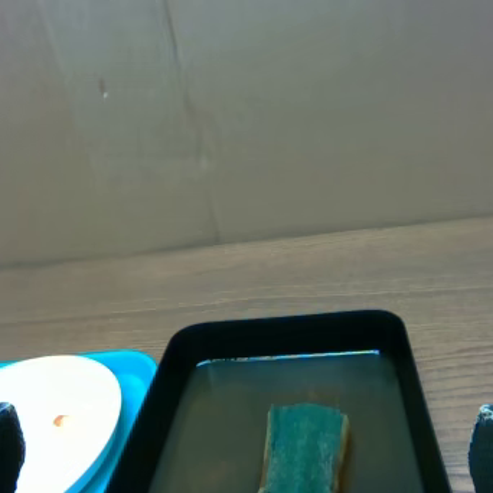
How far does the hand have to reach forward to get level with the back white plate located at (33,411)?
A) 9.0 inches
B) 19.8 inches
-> A
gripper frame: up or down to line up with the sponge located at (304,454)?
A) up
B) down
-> B
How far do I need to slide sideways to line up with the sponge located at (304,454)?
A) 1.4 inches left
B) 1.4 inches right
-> B
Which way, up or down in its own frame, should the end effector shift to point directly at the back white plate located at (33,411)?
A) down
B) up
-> A
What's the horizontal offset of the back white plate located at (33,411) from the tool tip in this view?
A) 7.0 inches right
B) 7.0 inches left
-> B
